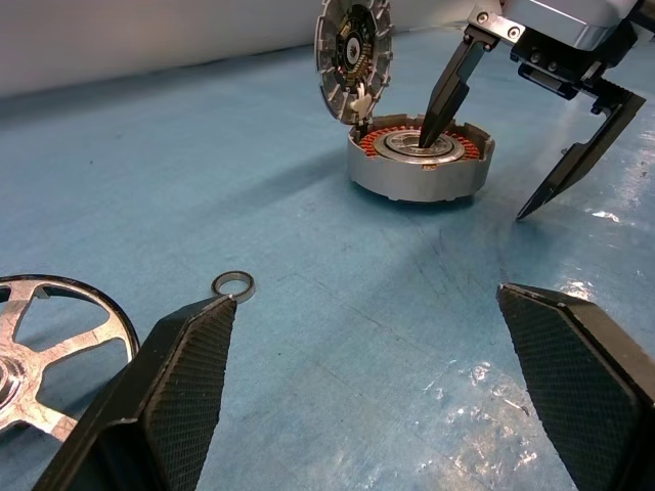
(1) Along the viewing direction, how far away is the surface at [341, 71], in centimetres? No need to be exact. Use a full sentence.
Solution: The camera sees the surface at [341, 71] at a depth of 25 cm.
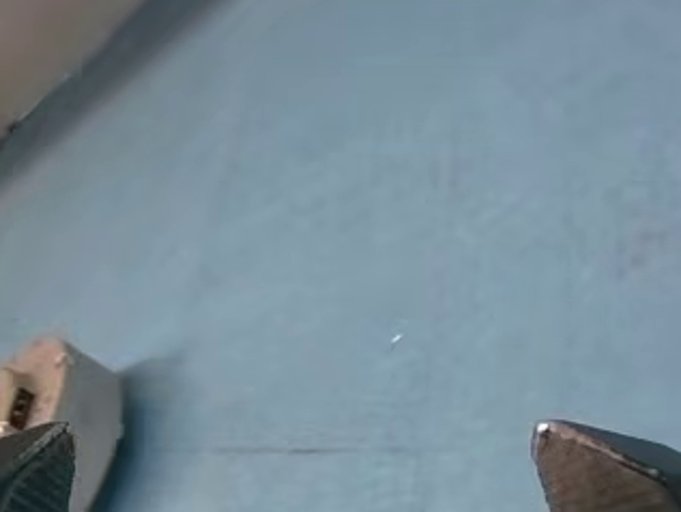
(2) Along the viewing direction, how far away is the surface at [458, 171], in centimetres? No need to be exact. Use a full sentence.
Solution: The camera sees the surface at [458, 171] at a depth of 26 cm.
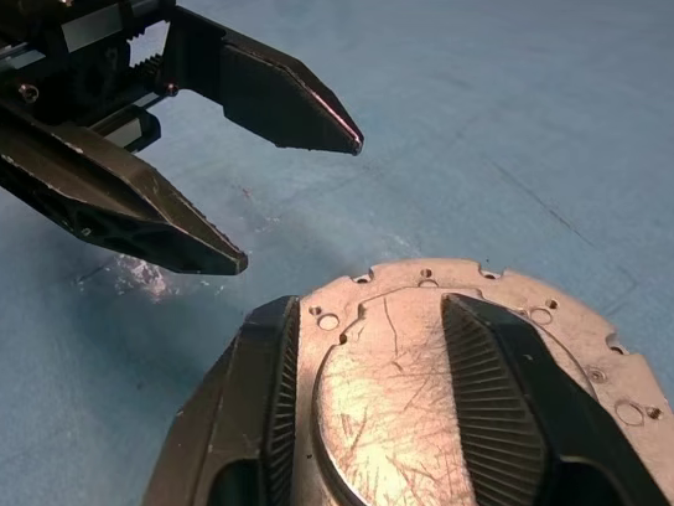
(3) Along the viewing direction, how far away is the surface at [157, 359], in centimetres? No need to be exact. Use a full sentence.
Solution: The camera sees the surface at [157, 359] at a depth of 17 cm.
